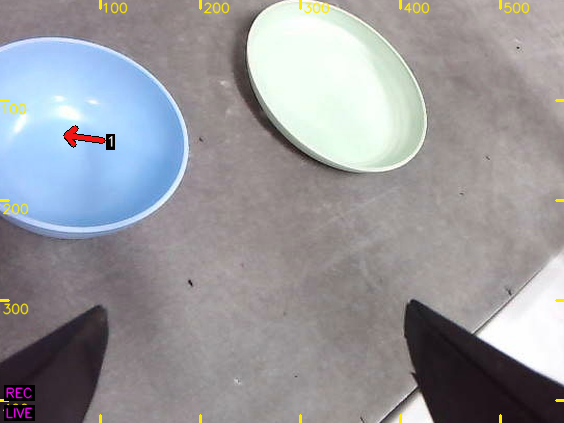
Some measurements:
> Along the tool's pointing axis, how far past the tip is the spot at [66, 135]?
218 mm.
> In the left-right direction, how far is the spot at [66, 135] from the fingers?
It comes to 133 mm to the left.
